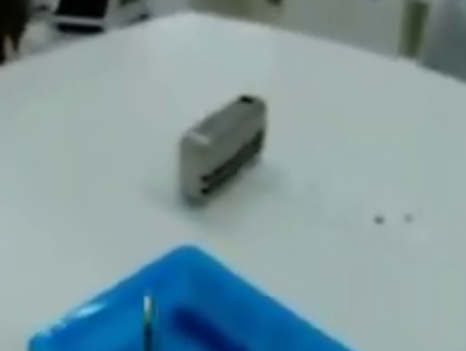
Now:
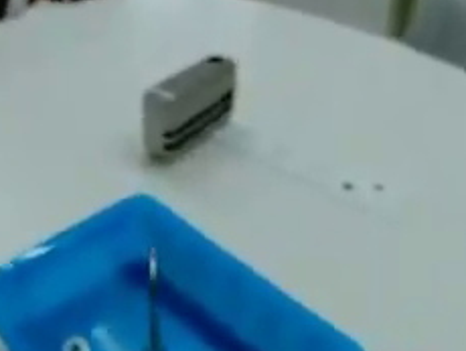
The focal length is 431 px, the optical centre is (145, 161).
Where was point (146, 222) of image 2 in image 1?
[194, 273]
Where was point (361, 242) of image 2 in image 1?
[396, 277]
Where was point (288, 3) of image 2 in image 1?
[306, 27]
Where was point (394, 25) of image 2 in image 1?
[406, 42]
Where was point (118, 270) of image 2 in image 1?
[169, 323]
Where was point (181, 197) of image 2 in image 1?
[220, 241]
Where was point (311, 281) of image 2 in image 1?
[350, 319]
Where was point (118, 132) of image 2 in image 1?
[152, 175]
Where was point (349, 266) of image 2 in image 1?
[385, 302]
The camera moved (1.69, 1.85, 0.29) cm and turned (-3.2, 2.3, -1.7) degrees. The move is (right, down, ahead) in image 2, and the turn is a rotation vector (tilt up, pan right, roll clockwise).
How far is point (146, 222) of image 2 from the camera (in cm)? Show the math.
Match in image 1: (194, 273)
Lens distortion: small
Without the rotation = (194, 273) rotated by (3.2, -2.3, 1.7) degrees = (173, 248)
Parallax in x = 173 − 146 = 27 px
Pixels from centre = 173 − 145 = 28 px
Depth = (focal length × move right − pixels from centre × move ahead) ÷ parallax = (431 × 1.69 − 28 × 0.29) ÷ 27 = (728.39 − 8.12) ÷ 27 = 720.27 ÷ 27 = 26.7 cm
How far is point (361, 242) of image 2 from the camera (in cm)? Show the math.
Match in image 1: (396, 277)
Lens distortion: too large to triangulate
Depth ≈ 30.9 cm
